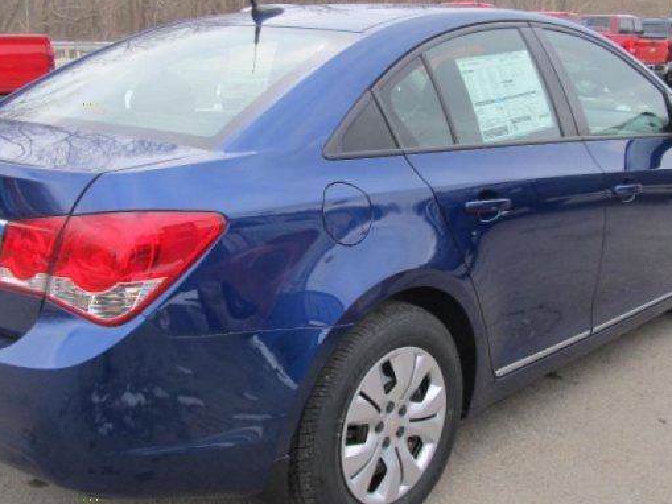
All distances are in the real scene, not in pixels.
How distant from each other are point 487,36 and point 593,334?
135cm

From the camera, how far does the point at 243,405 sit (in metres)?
2.33

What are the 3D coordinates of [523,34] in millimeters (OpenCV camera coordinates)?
(769, -891, 3459)

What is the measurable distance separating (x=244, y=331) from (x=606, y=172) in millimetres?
1929

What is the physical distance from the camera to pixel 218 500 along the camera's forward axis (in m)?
2.96

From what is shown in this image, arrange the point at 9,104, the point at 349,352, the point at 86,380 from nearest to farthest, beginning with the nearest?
the point at 86,380
the point at 349,352
the point at 9,104

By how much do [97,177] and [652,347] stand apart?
323 centimetres

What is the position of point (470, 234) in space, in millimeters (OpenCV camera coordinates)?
(458, -61, 2880)

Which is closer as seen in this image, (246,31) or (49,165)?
(49,165)

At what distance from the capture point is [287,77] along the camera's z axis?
277 cm

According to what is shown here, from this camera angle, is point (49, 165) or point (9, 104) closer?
point (49, 165)

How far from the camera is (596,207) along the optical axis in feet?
11.4

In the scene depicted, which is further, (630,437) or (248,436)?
(630,437)

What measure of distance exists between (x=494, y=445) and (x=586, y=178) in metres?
1.13

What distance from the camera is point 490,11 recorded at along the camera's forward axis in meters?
3.46

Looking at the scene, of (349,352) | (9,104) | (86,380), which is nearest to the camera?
(86,380)

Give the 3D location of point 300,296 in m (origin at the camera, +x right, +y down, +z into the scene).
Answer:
(-0.10, 0.12, 2.37)

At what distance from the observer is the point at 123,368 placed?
2.15 m

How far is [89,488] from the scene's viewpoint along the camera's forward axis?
88.6 inches

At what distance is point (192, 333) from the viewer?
2.21m

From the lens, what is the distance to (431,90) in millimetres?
2995

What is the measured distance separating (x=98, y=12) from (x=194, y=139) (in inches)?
989

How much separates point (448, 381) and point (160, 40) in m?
1.83
